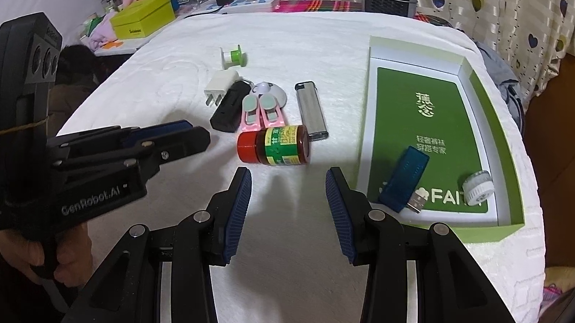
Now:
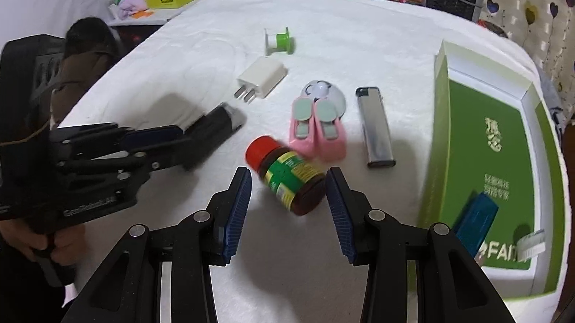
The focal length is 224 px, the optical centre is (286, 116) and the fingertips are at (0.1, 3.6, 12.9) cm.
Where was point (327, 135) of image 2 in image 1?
[270, 119]
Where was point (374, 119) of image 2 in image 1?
[309, 104]
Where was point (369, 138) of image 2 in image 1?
[306, 119]
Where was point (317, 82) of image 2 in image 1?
[261, 83]
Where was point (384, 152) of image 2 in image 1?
[318, 126]
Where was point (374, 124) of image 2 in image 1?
[309, 107]
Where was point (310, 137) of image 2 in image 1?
[257, 122]
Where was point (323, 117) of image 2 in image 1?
[266, 106]
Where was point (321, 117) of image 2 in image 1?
[265, 107]
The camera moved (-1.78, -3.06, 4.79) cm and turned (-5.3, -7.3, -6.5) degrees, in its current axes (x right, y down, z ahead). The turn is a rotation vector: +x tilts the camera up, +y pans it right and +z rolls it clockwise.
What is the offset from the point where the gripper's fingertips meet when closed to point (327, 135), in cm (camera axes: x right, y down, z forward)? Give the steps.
In image 1: (270, 119)
Lens distortion: small
With the camera's turn undone = (270, 119) rotated by (5.3, 7.3, 6.5) degrees = (299, 98)
Shift in y = 98 - 135 = -37 px
Pixels from centre = 98 - 116 = -18 px
Depth = (focal length * move down - pixels from centre * move ahead) / shift = (224 * (-3.06) - (-18) * 4.79) / (-37) = (-685.44 - (-86.22)) / (-37) = -599.22 / (-37) = 16.2 cm
Right of the camera = (x - centre x) * depth / focal length = (327 - 286) * 16.2 / 224 = 3.0 cm
Down from the camera = (y - centre y) * depth / focal length = (135 - 116) * 16.2 / 224 = 1.4 cm
From the fingertips = (right, down, depth) - fingertips = (3.0, 1.4, 16.2) - (0.1, 3.6, 12.9) = (2.9, -2.2, 3.3) cm
If I closed now, would that point be between the fingertips? no
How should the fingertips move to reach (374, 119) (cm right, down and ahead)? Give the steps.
In image 1: (309, 104)
Lens distortion: too large to triangulate
Estimated depth ≈ 17.0 cm
Right of the camera ≈ 7.1 cm
Down from the camera ≈ 0.2 cm
From the fingertips = (right, down, depth) - fingertips = (7.1, 0.2, 17.0) - (0.1, 3.6, 12.9) = (7.0, -3.4, 4.1) cm
If I closed now, would that point be between the fingertips? no
